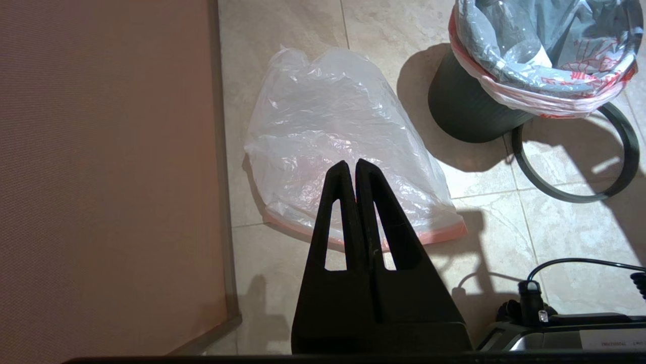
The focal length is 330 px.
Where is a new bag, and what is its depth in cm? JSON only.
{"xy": [343, 136], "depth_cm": 56.7}
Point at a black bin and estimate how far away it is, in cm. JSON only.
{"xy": [470, 111], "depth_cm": 60.1}
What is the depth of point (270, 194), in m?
0.543
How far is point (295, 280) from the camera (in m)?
0.654
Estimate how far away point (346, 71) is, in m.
0.552
